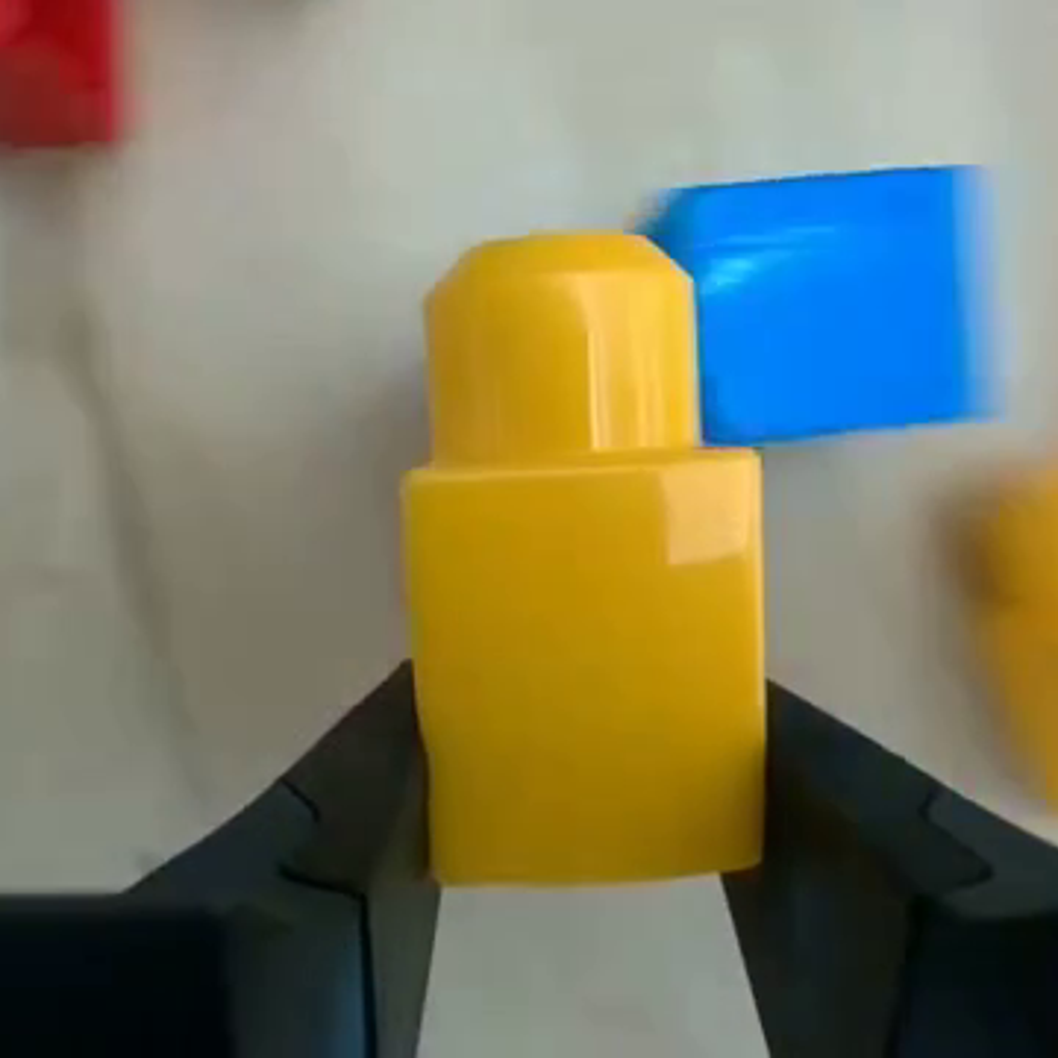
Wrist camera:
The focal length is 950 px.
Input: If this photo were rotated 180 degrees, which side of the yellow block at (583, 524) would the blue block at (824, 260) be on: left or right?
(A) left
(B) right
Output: A
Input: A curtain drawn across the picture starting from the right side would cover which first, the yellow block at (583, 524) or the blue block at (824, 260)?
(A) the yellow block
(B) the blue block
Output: B
